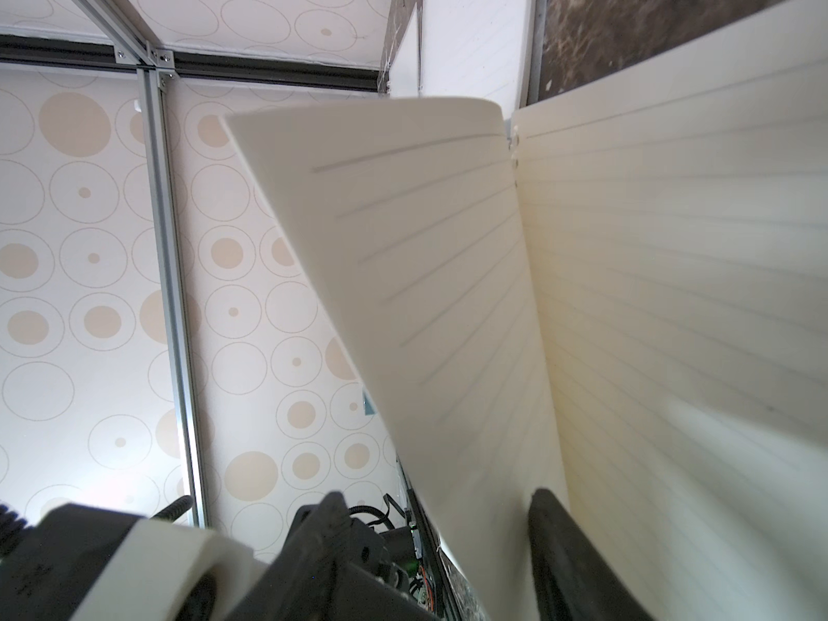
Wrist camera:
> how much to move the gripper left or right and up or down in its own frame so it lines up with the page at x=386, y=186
left: 1.2 centimeters / up: 7.6 centimeters
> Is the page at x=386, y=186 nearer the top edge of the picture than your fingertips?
yes
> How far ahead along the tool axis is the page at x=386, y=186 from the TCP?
1.7 centimeters
